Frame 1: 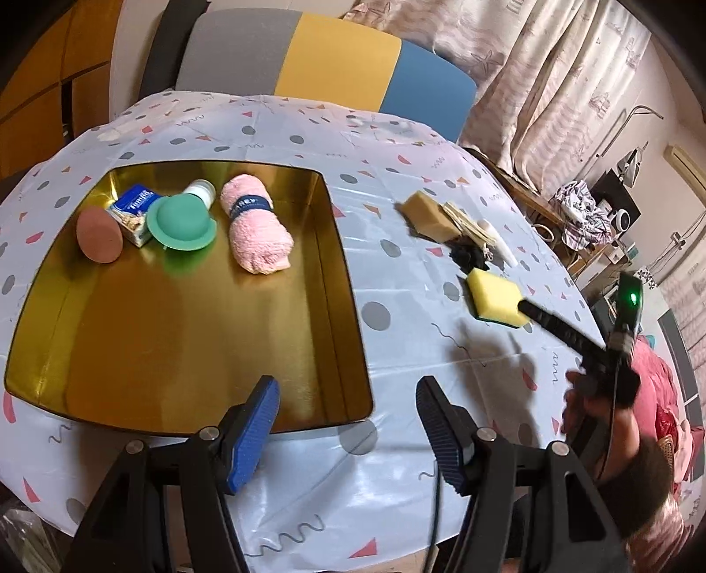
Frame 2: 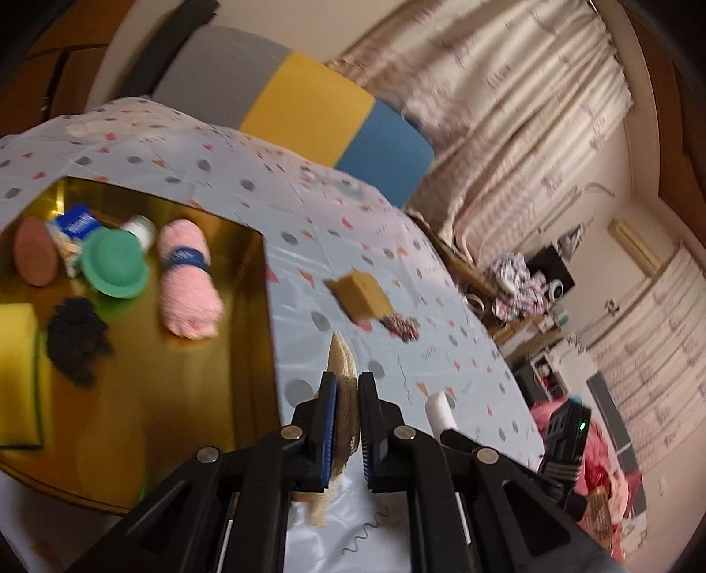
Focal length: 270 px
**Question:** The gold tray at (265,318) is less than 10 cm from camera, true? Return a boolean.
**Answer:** false

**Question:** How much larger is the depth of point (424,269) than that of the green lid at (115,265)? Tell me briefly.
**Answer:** Depth-wise, point (424,269) exceeds the green lid at (115,265) by 55.7 cm.

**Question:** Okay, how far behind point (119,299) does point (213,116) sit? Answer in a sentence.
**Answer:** In this image, point (213,116) is behind point (119,299) by roughly 48.5 cm.

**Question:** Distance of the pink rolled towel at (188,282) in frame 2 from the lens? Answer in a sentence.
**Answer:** The pink rolled towel at (188,282) in frame 2 appears at a camera distance of 19.8 cm.

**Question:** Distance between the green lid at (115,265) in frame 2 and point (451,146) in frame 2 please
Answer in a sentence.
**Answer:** Measured point to point, the green lid at (115,265) in frame 2 and point (451,146) in frame 2 are 133.6 cm apart.

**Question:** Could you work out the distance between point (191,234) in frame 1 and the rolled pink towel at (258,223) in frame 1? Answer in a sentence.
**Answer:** In the real scene, point (191,234) in frame 1 and the rolled pink towel at (258,223) in frame 1 are separated by 6.5 cm, point to point.

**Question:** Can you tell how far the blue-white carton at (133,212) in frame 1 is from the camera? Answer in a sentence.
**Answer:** From the look of it, the blue-white carton at (133,212) in frame 1 is 19.6 cm from the camera.

